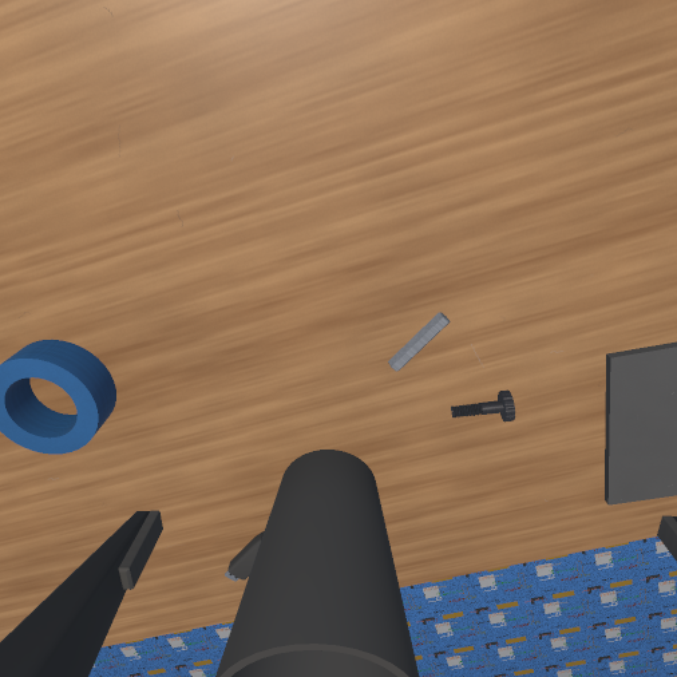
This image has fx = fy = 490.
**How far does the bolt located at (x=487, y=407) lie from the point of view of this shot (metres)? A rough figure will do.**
0.23

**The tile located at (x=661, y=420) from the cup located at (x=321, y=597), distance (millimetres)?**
182

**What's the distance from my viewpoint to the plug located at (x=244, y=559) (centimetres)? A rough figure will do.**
27

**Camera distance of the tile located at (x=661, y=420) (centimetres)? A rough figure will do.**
24

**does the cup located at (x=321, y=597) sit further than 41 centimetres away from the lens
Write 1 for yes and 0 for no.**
0

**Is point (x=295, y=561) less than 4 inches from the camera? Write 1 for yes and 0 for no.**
0

